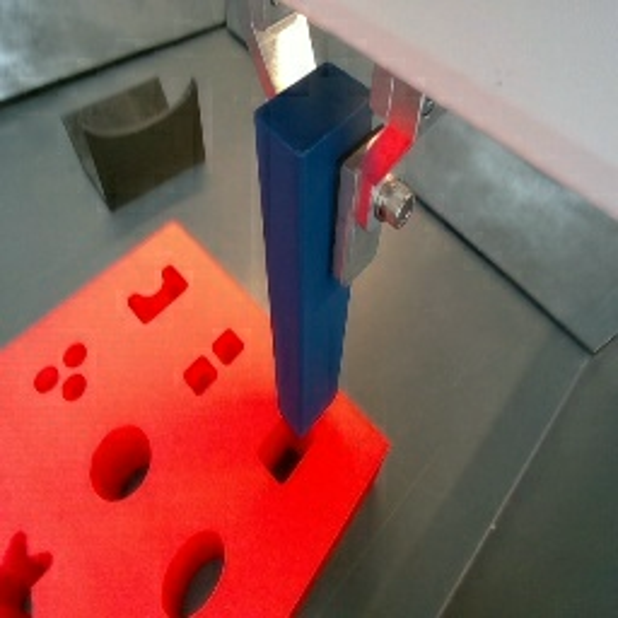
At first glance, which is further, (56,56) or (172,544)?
(56,56)

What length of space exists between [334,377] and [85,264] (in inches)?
11.46

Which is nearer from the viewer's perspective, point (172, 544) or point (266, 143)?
point (266, 143)

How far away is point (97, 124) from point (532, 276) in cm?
49.3

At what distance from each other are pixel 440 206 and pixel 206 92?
340mm

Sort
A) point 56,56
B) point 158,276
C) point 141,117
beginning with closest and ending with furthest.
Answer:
point 158,276 → point 141,117 → point 56,56

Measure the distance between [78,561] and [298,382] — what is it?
14.3 centimetres

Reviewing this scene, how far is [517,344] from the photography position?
1.140 ft

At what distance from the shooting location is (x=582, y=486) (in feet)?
0.74

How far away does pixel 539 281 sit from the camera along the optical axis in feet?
1.22

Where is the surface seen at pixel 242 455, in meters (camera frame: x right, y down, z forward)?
(-0.037, 0.067, 0.234)

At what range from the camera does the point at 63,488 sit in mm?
218

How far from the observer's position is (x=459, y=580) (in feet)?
0.82

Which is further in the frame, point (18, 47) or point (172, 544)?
point (18, 47)

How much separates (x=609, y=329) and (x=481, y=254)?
0.12 m

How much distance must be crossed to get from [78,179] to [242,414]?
324 mm

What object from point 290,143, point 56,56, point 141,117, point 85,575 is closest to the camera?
point 290,143

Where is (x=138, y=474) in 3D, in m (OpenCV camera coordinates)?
(-0.114, 0.085, 0.263)

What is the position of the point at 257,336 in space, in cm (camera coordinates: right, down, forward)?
(-3.3, 1.4, 27.7)

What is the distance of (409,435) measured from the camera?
0.981ft

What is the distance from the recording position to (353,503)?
0.734 feet

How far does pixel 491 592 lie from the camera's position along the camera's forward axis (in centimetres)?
22.2

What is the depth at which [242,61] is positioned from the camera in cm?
57.8
